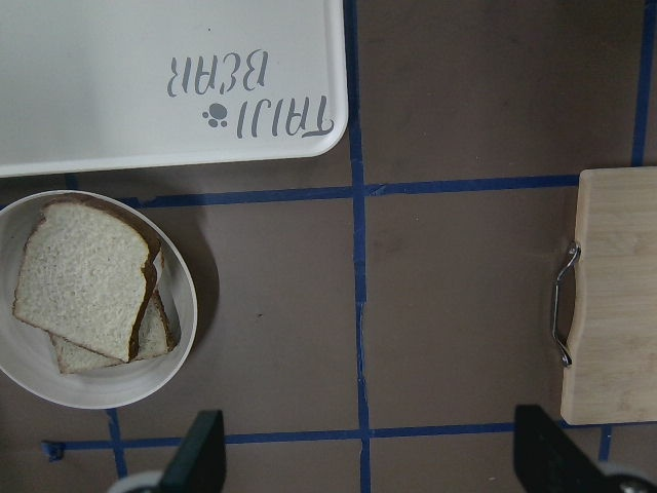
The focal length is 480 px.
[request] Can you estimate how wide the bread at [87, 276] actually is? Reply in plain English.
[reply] 11.0 cm
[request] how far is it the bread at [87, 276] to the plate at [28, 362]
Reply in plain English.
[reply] I'd say 11.4 cm.
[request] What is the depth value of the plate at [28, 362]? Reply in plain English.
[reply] Around 42.6 cm.
